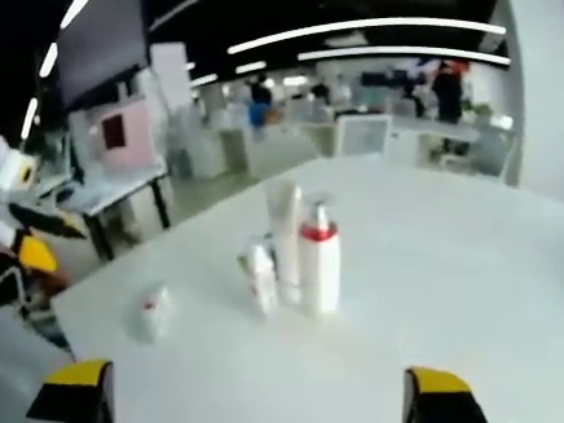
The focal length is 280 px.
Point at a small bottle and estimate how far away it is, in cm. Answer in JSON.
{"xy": [318, 232], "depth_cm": 31.2}
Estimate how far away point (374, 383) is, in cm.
25.3
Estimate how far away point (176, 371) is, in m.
0.311
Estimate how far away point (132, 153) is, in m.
0.777
